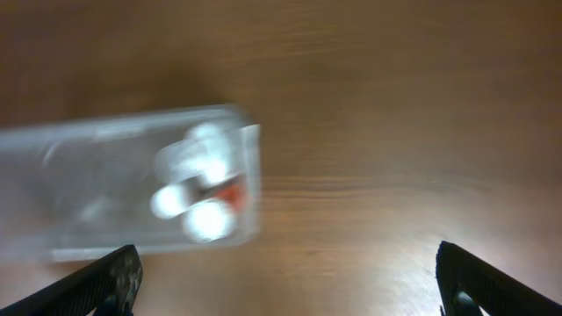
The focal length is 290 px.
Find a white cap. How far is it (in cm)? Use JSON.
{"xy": [170, 201], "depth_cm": 26.1}
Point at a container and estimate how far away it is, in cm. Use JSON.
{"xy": [82, 179], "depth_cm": 38.9}
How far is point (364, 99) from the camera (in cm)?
34.1
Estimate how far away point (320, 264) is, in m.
0.37
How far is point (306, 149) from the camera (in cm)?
35.5
